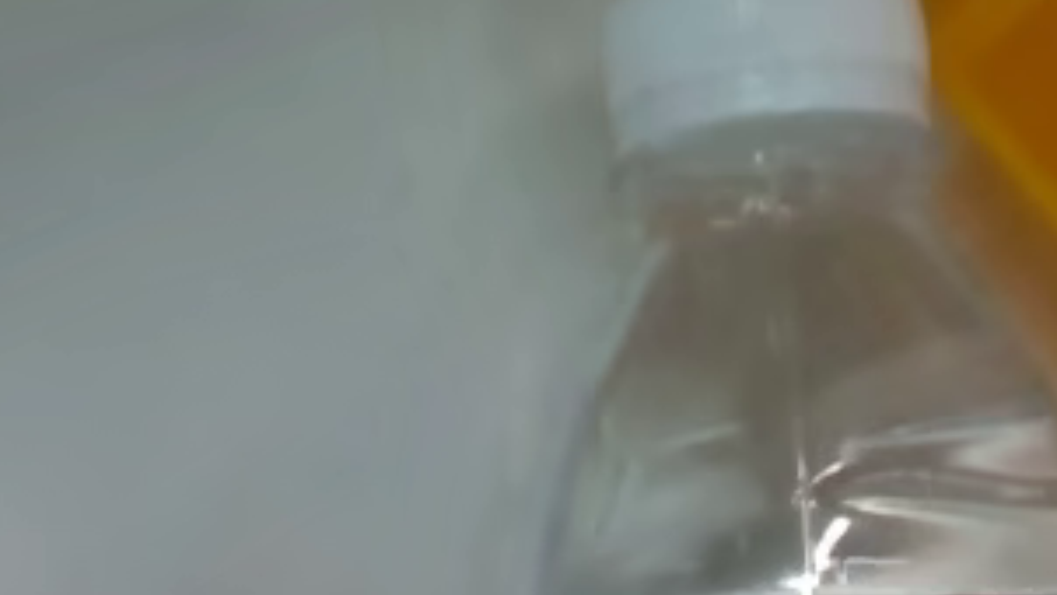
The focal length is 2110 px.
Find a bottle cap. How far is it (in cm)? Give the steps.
Pixel: (726, 40)
Opposite edges: (607, 63), (920, 27)
Apparent span = sqrt((920 - 607)^2 + (63 - 27)^2) = 315 px
Real span: about 3.0 cm
Depth = focal length * real span / apparent span = 2110 * 3.0 / 315 = 20.1 cm
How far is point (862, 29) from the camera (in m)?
0.20
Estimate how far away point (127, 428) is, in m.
0.22
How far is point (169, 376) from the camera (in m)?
0.22
